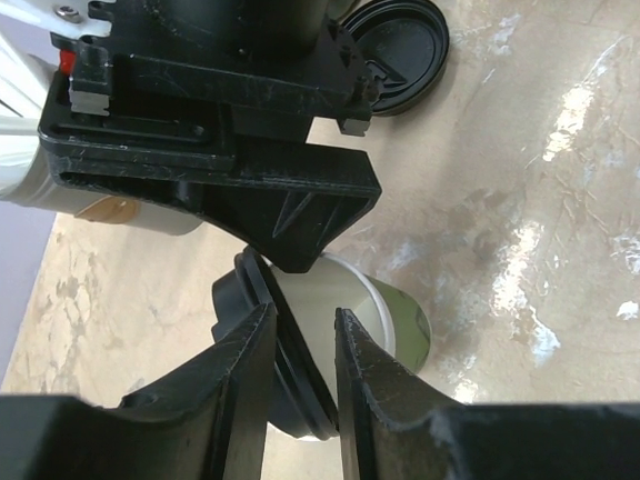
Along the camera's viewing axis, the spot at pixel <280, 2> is 118 mm out.
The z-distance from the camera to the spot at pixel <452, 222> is 287 mm.
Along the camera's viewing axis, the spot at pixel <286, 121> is 157 mm out.
